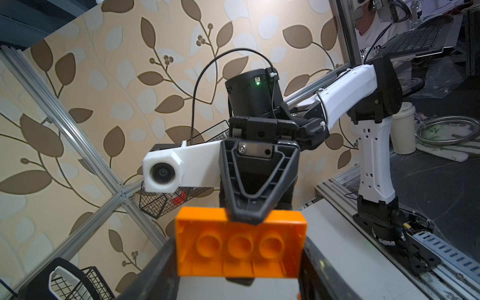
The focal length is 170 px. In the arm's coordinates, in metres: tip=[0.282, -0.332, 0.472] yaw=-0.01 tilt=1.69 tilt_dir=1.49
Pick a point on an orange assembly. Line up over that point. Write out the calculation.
Orange assembly: at (222, 248)
Spot straight below the gripper: (238, 244)
Offset right in the image ≈ -0.003 m
Offset up in the image ≈ -0.010 m
Image right, in the arm's axes = (cos(yaw), sin(yaw)) = (cos(-0.01), sin(-0.01)) = (1.000, -0.010)
Image up, in the arm's axes = (-sin(yaw), cos(yaw)) = (0.010, 1.000)
Move = offset right × image right + offset up × image up = -0.003 × (1.000, -0.010) + (-0.010) × (0.010, 1.000) = (-0.003, -0.010) m
New position = tip + move = (0.282, -0.332) + (-0.003, -0.010) = (0.279, -0.342) m
Distance to move = √((-0.003)² + (-0.010)²) = 0.010 m
Lined up already (within 0.02 m)? 0.010 < 0.02, so yes
